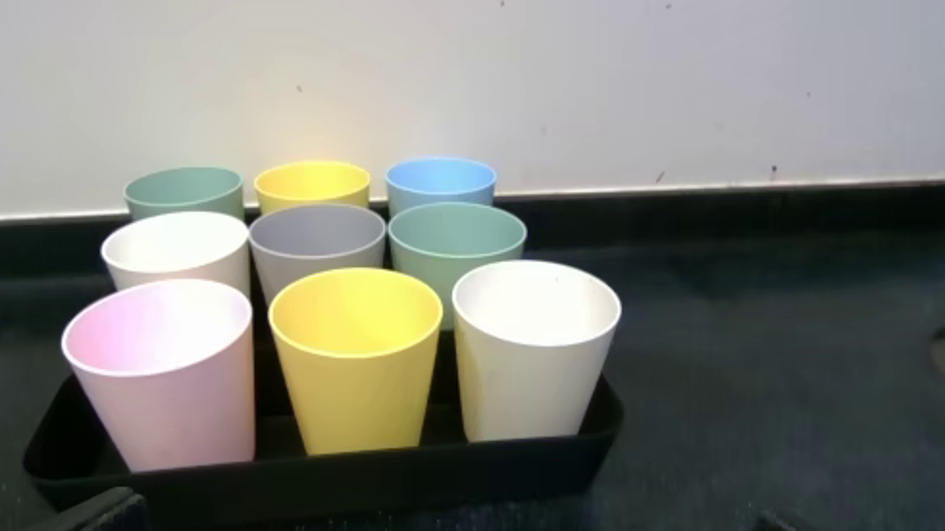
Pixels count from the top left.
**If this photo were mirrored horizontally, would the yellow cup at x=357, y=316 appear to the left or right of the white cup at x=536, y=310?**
Right.

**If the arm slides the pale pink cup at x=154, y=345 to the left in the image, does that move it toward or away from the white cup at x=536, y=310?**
Away from.

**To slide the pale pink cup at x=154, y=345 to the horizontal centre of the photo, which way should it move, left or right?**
Right.

